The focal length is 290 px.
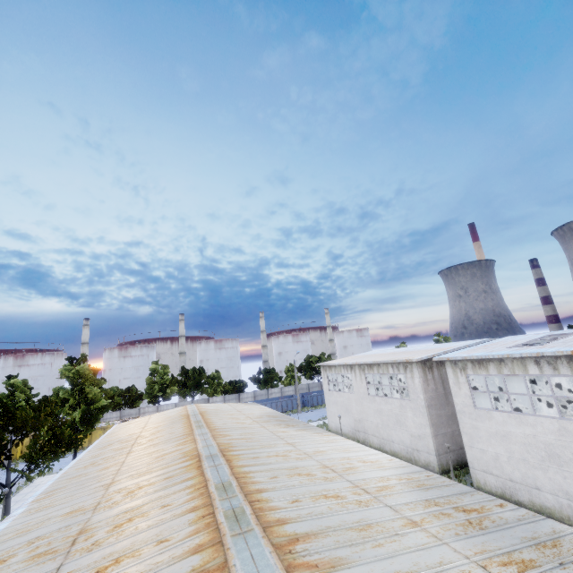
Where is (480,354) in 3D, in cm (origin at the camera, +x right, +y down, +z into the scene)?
(1162, 411, 1717)

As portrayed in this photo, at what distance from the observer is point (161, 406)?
50.9m

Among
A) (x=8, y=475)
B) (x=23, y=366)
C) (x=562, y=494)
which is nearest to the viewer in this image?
(x=562, y=494)

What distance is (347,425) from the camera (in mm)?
31125

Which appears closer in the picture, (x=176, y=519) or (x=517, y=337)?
(x=176, y=519)

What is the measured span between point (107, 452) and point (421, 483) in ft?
52.1

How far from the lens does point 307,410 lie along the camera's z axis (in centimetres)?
5069

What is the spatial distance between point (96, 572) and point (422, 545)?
6314 millimetres

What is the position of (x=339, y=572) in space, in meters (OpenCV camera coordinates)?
(0.87, 4.66, 4.66)

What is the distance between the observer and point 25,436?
20266 millimetres

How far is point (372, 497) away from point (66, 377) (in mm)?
32126

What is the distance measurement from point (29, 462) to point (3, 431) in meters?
3.13

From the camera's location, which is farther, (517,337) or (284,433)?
(517,337)

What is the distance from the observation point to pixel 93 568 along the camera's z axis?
573 cm

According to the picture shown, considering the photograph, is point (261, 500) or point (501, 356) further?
point (501, 356)

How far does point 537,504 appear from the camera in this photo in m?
14.7

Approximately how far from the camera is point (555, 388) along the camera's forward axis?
2269 centimetres

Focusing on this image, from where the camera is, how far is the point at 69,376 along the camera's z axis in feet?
93.1

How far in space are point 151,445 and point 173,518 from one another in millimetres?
9521

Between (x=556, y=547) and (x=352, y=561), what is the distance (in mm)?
3960

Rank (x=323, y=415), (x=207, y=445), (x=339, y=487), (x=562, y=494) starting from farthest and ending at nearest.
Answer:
1. (x=323, y=415)
2. (x=562, y=494)
3. (x=207, y=445)
4. (x=339, y=487)

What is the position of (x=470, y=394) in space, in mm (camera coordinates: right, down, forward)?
(11589, 6796, 18047)

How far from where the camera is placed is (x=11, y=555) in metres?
6.98
